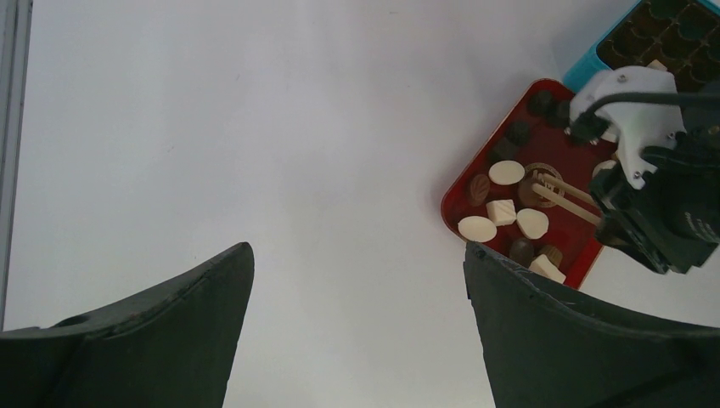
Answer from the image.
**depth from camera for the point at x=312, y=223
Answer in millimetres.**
391 millimetres.

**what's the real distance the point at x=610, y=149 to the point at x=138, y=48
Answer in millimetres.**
586 millimetres.

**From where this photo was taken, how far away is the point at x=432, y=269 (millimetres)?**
386 millimetres.

